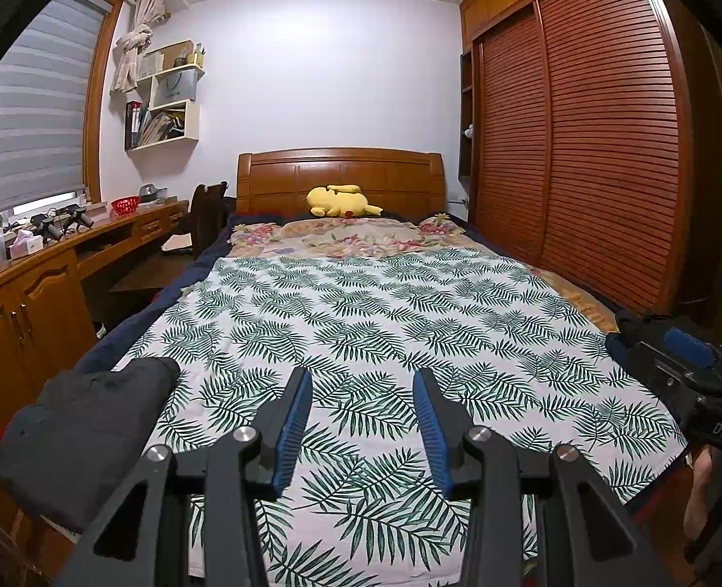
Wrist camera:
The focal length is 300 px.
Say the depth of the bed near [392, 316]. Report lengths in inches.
30.2 in
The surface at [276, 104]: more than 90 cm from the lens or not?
Yes
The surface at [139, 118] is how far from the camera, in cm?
143.2 cm
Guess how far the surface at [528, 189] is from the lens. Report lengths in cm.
124.0 cm
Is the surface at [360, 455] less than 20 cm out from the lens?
No
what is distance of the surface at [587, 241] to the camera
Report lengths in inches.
35.2 in
